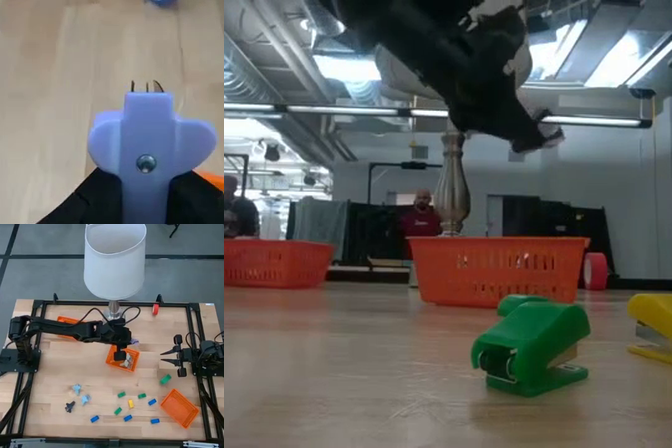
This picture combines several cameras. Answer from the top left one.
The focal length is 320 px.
| depth to the lavender stapler remover at column 145, row 152 | 85 millimetres |
| the spot at column 56, row 176 or the spot at column 199, row 44 in front | the spot at column 56, row 176 |
| depth to the spot at column 25, row 85 | 356 millimetres |
| front-most of the spot at column 170, row 103, the spot at column 45, row 88 | the spot at column 170, row 103 |
| the spot at column 90, row 42 distance from viewpoint | 376 millimetres |
| camera depth of the spot at column 73, row 84 | 346 millimetres |
| the lavender stapler remover at column 145, row 152 to the spot at column 90, row 42 straight line | 307 millimetres |
